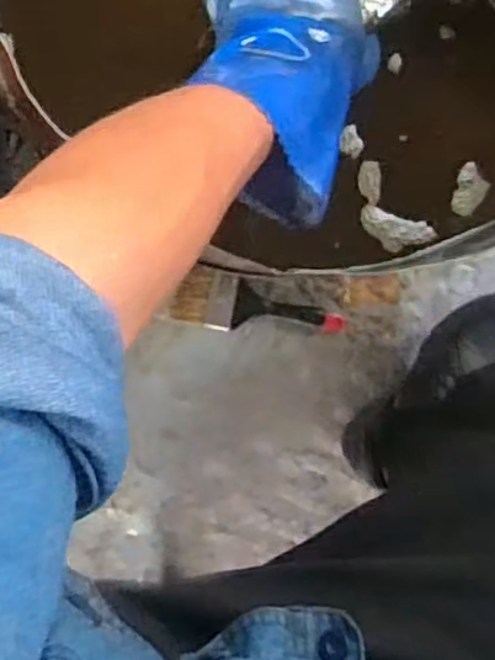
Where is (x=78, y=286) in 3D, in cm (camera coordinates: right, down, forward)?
(-5.4, -1.4, 23.6)

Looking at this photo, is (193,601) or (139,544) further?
(139,544)

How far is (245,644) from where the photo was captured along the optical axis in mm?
460

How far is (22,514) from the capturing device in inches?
8.33

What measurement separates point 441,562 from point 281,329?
0.49 meters

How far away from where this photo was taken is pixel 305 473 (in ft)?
3.13

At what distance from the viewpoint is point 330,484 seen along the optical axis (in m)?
0.95

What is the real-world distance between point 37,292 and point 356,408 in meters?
0.77

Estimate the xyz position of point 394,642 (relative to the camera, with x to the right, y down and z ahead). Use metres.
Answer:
(0.087, 0.186, 0.468)

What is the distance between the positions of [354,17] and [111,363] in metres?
0.34

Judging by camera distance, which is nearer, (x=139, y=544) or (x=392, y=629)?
(x=392, y=629)

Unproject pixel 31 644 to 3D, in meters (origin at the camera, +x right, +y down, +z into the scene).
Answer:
(-0.056, 0.081, 0.196)

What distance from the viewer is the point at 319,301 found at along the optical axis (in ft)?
3.05

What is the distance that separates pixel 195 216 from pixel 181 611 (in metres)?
0.29

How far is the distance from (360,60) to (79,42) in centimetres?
31.7

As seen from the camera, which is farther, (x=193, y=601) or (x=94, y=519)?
(x=94, y=519)

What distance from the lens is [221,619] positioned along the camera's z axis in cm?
49.5

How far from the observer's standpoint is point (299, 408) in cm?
94.4

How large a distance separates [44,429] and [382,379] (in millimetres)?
766

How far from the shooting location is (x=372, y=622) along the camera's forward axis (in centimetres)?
47.5

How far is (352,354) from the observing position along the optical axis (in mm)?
941
